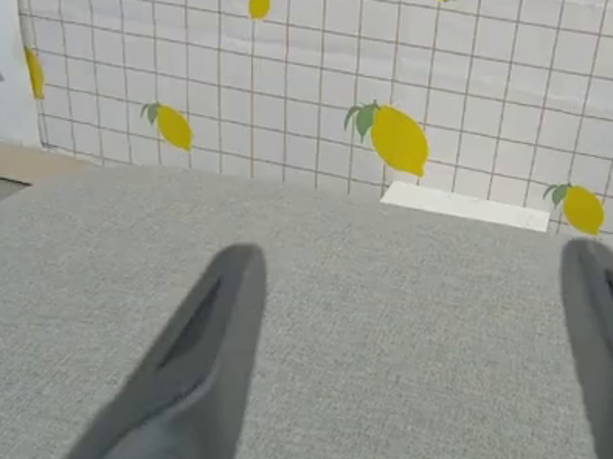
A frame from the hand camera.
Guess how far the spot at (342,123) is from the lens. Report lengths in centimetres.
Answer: 102.7 centimetres.
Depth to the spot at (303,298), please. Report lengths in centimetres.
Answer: 39.2 centimetres.
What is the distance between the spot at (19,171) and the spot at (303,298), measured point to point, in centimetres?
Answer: 99.3 centimetres.
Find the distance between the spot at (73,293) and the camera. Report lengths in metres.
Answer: 0.400 metres.
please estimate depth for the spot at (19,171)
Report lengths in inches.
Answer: 49.7 inches.
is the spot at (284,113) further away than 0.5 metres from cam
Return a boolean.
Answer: True
